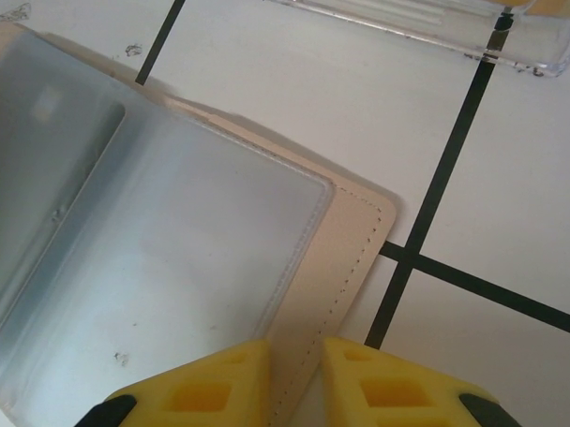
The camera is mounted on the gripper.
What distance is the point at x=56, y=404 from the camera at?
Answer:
~10.4 cm
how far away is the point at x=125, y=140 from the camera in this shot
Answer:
~11.3 cm
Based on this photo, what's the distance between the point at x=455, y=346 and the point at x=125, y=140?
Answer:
~10.8 cm
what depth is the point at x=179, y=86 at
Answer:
~12.0 cm
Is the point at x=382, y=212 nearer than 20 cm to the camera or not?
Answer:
yes
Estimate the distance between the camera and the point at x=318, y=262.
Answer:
~9.8 cm
